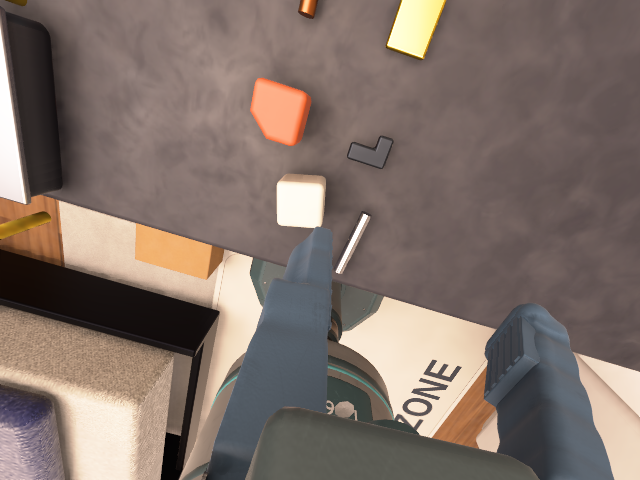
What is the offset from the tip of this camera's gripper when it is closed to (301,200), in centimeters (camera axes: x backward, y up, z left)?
(-14.1, 5.0, 2.2)

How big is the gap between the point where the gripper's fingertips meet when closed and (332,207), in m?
0.200

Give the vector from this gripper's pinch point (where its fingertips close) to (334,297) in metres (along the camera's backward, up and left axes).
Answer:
(-0.694, -0.164, -0.041)

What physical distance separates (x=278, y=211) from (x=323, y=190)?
0.174ft

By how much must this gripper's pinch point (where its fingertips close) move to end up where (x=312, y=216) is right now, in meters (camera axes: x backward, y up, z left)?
(-0.147, 0.034, 0.011)

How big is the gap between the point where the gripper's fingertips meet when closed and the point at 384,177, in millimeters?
206

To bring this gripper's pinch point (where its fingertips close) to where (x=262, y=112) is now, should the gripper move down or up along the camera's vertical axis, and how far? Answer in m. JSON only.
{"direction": "up", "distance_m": 0.127}

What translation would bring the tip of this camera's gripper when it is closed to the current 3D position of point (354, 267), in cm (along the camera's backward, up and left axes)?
(-22.5, -2.8, -4.3)

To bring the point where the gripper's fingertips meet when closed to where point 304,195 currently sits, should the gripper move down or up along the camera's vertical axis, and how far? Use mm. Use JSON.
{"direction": "up", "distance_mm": 55}

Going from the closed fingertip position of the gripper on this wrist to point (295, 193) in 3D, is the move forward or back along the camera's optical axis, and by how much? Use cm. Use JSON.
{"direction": "forward", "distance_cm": 13.8}

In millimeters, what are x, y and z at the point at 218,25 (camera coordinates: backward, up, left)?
(-277, 212, 100)

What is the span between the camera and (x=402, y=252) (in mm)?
362

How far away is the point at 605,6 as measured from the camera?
25.2 cm

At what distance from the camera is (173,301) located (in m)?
1.256

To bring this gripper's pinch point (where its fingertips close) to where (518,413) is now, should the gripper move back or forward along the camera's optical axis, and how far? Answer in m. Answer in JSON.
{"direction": "back", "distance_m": 0.056}

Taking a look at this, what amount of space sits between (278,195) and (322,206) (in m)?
0.047

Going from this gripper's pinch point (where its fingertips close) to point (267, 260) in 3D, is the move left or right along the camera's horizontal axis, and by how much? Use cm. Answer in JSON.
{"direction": "left", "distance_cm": 7.4}

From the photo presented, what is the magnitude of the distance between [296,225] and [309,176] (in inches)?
2.32

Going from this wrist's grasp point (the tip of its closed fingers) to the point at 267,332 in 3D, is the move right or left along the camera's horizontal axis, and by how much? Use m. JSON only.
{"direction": "left", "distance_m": 0.016}

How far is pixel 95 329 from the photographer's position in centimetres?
105.4
